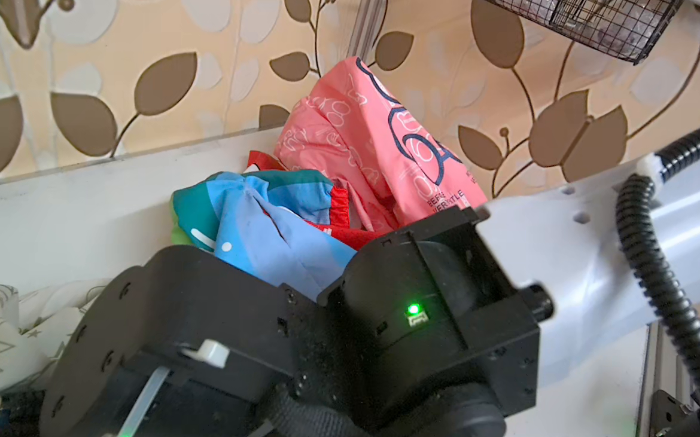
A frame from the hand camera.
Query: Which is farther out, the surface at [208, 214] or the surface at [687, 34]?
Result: surface at [687, 34]
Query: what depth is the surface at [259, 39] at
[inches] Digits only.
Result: 26.8
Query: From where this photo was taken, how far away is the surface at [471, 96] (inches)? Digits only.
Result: 30.8
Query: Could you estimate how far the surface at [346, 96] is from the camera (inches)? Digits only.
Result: 20.5
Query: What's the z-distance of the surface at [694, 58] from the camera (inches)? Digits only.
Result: 22.7
